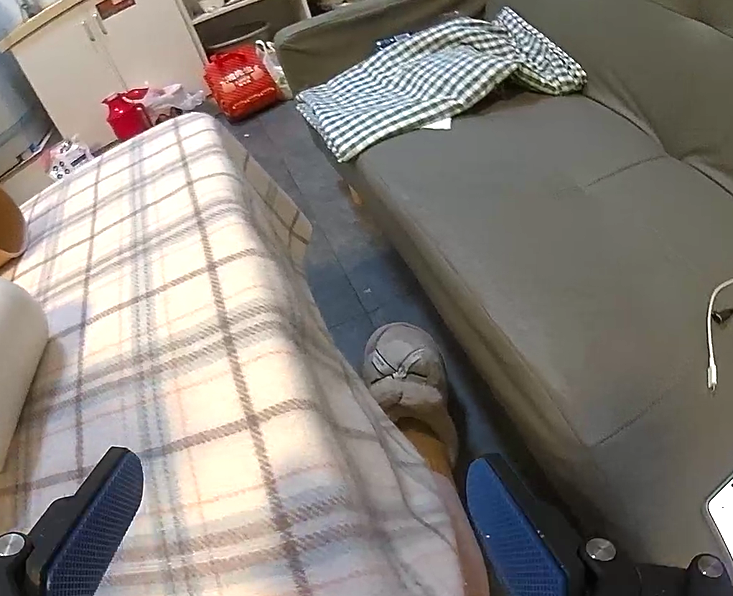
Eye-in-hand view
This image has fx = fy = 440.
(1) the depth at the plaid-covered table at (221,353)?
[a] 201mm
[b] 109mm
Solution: a
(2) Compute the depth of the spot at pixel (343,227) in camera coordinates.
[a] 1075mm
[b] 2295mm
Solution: a
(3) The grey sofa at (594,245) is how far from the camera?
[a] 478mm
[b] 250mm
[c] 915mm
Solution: a
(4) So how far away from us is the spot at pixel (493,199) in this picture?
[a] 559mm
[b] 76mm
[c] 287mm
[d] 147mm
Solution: a
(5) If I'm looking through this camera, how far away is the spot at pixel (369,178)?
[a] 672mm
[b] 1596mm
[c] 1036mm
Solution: a
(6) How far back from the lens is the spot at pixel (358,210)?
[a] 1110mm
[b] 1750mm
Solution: a
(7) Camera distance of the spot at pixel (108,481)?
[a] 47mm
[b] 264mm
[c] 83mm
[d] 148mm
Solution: c
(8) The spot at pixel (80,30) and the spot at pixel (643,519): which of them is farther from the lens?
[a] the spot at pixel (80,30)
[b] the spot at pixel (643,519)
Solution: a
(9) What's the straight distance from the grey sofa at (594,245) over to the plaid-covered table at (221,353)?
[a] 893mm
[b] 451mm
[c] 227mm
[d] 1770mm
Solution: b
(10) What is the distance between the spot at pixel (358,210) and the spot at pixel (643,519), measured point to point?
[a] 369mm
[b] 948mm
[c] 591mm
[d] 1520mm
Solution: b
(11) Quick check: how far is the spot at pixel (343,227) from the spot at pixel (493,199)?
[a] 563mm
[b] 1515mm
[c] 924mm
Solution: a
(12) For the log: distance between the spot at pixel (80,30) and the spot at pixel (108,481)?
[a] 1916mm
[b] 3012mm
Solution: a
